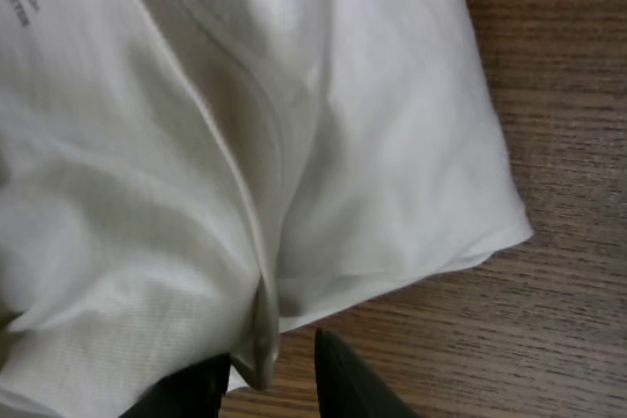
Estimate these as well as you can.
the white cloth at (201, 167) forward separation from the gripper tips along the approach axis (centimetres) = 1.9
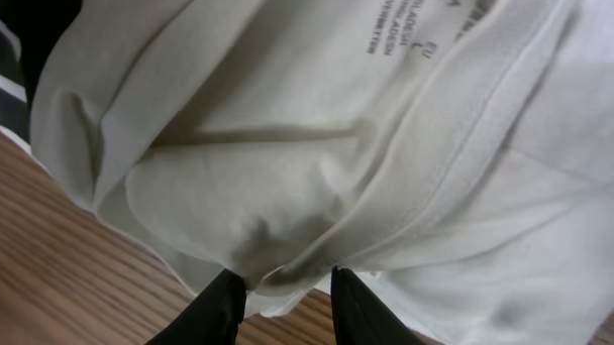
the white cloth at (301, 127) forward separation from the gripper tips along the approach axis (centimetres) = 0.9
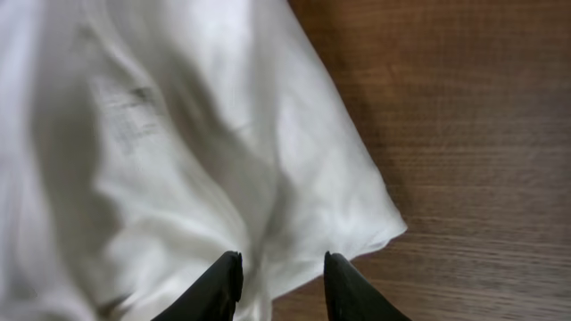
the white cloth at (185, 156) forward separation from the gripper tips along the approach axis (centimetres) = 6.2
